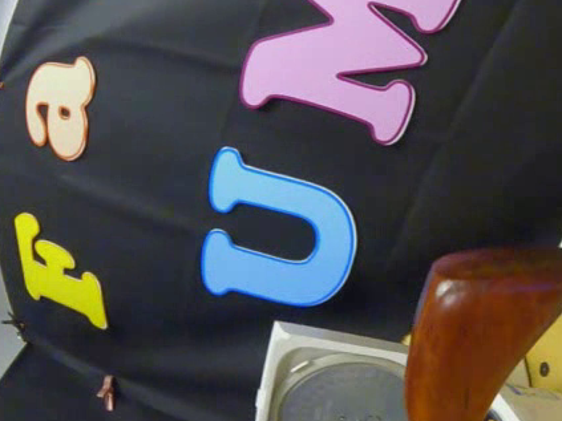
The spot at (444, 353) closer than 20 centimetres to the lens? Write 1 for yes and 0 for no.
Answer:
1
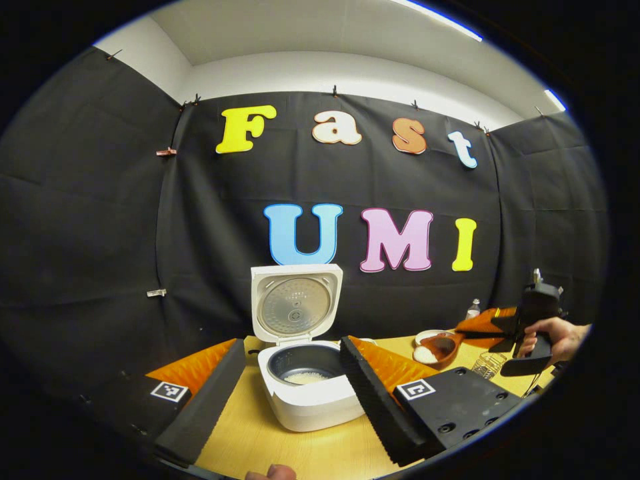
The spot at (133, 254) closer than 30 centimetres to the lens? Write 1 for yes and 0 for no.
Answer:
0
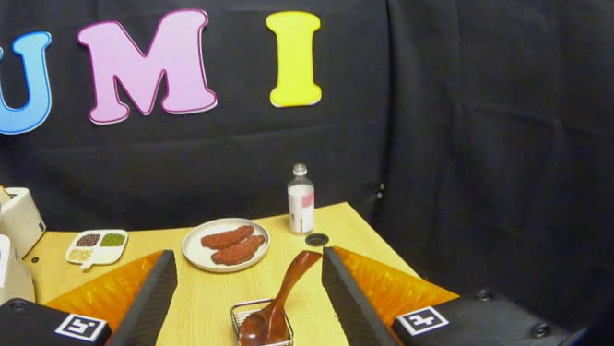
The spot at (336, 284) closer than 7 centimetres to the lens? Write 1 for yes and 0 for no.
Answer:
0
